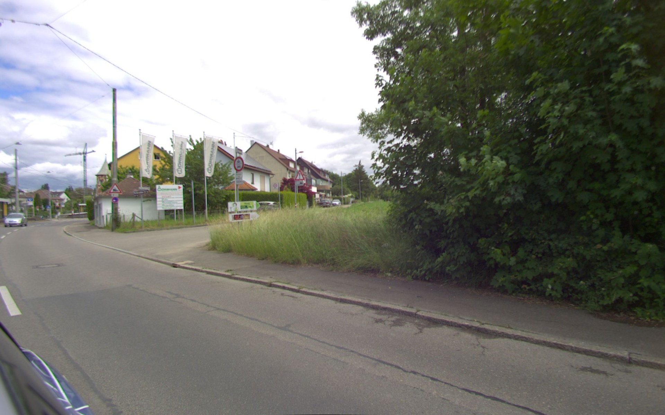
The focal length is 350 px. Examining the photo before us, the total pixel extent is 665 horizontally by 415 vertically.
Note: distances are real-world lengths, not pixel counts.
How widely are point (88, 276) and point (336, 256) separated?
593 cm

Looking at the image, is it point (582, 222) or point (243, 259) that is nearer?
point (582, 222)

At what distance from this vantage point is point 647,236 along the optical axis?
4.88m

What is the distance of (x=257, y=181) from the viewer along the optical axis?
157 ft

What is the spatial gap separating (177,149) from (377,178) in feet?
79.6

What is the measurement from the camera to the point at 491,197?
5.58 metres

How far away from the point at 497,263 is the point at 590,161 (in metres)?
2.41

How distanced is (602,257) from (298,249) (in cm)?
621

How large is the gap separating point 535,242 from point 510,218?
102cm

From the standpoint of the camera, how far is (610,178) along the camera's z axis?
4.74 m

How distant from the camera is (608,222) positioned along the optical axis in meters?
4.68

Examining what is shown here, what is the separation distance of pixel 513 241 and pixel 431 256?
61.4 inches

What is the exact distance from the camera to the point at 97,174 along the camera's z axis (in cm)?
6387

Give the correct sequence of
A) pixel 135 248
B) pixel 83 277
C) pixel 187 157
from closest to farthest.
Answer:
pixel 83 277 → pixel 135 248 → pixel 187 157

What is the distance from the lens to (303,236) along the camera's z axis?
9791 millimetres

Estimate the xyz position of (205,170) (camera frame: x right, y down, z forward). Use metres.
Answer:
(-9.79, -2.80, 27.71)

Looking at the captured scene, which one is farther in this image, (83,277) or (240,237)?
(240,237)

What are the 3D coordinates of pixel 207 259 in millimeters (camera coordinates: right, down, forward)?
(-3584, 1545, 10314)

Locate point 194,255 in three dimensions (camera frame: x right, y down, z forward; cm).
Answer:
(-443, 159, 1156)

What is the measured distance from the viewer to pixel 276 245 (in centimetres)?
949

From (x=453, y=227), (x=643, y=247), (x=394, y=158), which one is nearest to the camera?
(x=643, y=247)

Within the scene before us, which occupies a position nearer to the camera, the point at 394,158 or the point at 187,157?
the point at 394,158

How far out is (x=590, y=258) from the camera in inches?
195
